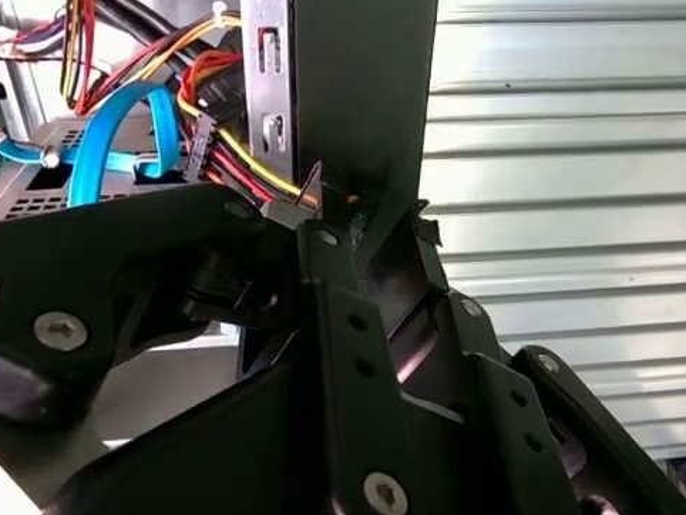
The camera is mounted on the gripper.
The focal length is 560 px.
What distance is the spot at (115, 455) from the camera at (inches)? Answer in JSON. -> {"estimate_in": 2.5}
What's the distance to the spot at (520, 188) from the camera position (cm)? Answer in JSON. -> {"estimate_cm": 37.7}
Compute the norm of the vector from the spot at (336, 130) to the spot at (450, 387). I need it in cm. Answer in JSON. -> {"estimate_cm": 8.1}
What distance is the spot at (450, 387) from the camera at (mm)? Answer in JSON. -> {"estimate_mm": 104}
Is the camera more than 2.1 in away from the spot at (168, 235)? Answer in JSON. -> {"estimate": true}
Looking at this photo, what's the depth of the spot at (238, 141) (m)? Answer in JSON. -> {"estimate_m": 0.152}
